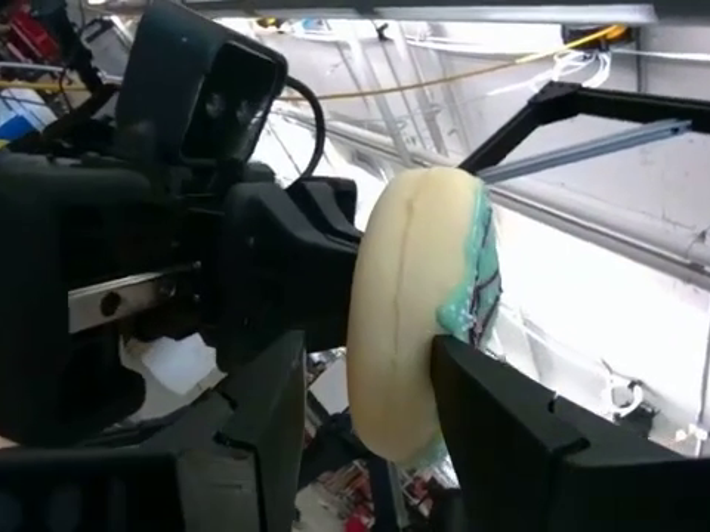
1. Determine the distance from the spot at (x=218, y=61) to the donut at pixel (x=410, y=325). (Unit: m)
0.113
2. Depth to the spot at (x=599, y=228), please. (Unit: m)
2.983
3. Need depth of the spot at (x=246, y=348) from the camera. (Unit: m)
0.147
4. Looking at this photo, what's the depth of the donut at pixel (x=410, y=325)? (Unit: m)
0.109
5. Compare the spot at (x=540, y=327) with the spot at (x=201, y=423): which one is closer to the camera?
spot at (x=201, y=423)
